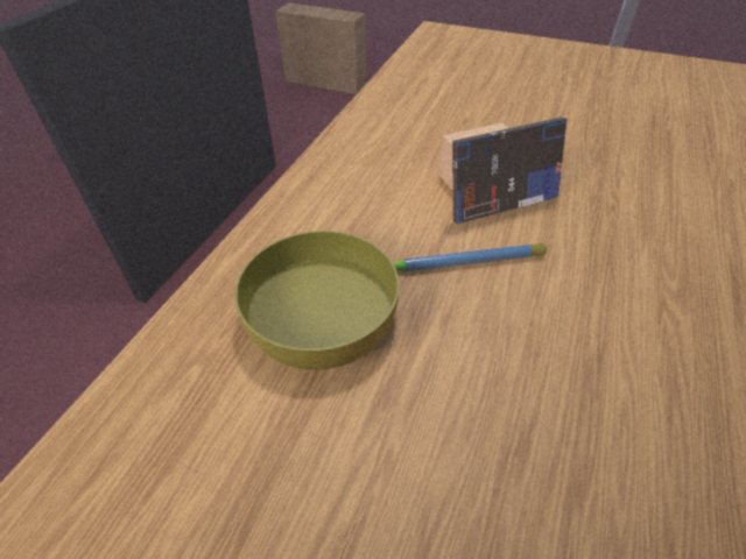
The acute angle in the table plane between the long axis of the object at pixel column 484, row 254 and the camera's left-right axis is 9 degrees.
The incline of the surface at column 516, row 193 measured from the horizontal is 75 degrees.
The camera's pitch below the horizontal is 46 degrees.
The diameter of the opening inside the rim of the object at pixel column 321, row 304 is 11.1 cm.
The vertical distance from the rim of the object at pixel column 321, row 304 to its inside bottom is 2.5 cm.
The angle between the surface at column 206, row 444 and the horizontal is 0 degrees.
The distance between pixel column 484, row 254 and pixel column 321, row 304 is 13.8 cm.
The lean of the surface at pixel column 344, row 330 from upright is 90 degrees.
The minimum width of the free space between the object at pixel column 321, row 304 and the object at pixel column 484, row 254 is 0.8 cm.
